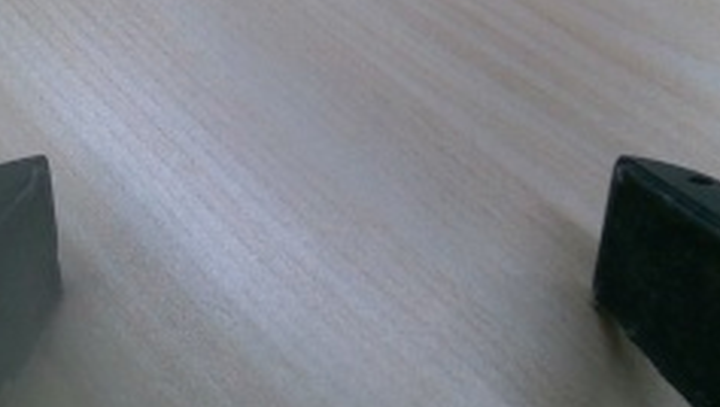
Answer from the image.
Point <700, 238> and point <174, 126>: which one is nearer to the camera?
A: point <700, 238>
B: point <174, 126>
A
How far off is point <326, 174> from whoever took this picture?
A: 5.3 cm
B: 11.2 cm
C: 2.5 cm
B
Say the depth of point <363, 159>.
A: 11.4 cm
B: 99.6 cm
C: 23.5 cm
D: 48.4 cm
A
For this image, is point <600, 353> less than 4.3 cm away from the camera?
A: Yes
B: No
B
